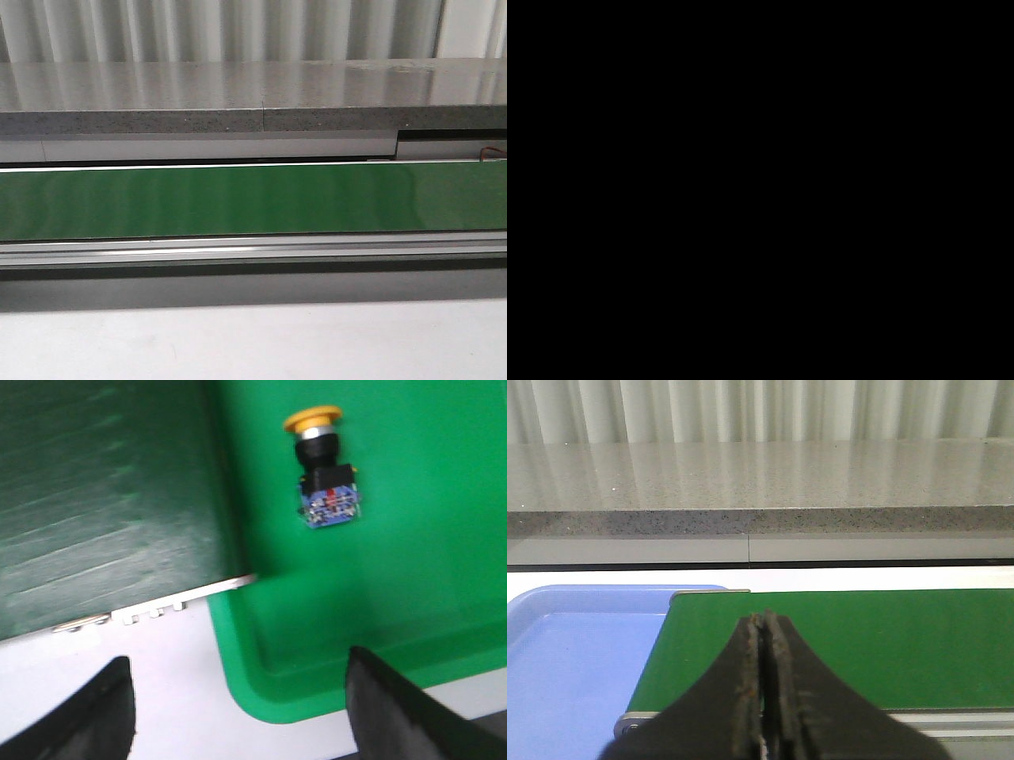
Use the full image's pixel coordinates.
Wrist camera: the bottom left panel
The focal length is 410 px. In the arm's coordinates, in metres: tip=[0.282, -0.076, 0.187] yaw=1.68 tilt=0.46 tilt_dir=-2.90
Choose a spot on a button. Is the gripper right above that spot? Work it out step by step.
Button: pixel (323, 468)
Spot straight below the gripper: (258, 638)
Offset right in the picture ≈ 0.048 m
Offset up in the picture ≈ 0.114 m
Picture right, in the arm's axes = (cos(yaw), sin(yaw)) = (cos(1.68), sin(1.68)) = (-0.109, 0.994)
Picture up, in the arm's axes = (-sin(yaw), cos(yaw)) = (-0.994, -0.109)
Move = offset right * picture right + offset up * picture up = 0.048 * (-0.109, 0.994) + 0.114 * (-0.994, -0.109) = (-0.119, 0.035) m
Goal = tip + move = (0.282, -0.076) + (-0.119, 0.035) = (0.163, -0.041) m
Length of the move = sqrt((-0.119)^2 + 0.035^2) = 0.124 m
Lined up (within 0.02 m)? 0.124 >= 0.02, so no
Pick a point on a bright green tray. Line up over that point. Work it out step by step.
Bright green tray: pixel (406, 590)
Spot straight below the gripper: (258, 638)
Offset right in the picture ≈ 0.106 m
Offset up in the picture ≈ 0.032 m
Picture right, in the arm's axes = (cos(yaw), sin(yaw)) = (cos(1.68), sin(1.68)) = (-0.109, 0.994)
Picture up, in the arm's axes = (-sin(yaw), cos(yaw)) = (-0.994, -0.109)
Move = offset right * picture right + offset up * picture up = 0.106 * (-0.109, 0.994) + 0.032 * (-0.994, -0.109) = (-0.043, 0.102) m
Goal = tip + move = (0.282, -0.076) + (-0.043, 0.102) = (0.239, 0.026) m
Length of the move = sqrt((-0.043)^2 + 0.102^2) = 0.111 m
Already lined up (within 0.02 m)? 0.111 >= 0.02, so no
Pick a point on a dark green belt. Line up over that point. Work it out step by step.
Dark green belt: pixel (89, 497)
Spot straight below the gripper: (258, 638)
Offset right in the picture ≈ -0.087 m
Offset up in the picture ≈ 0.085 m
Picture right, in the arm's axes = (cos(yaw), sin(yaw)) = (cos(1.68), sin(1.68)) = (-0.109, 0.994)
Picture up, in the arm's axes = (-sin(yaw), cos(yaw)) = (-0.994, -0.109)
Move = offset right * picture right + offset up * picture up = -0.087 * (-0.109, 0.994) + 0.085 * (-0.994, -0.109) = (-0.075, -0.096) m
Goal = tip + move = (0.282, -0.076) + (-0.075, -0.096) = (0.207, -0.172) m
Length of the move = sqrt((-0.075)^2 + (-0.096)^2) = 0.122 m
Already lined up (within 0.02 m)? 0.122 >= 0.02, so no
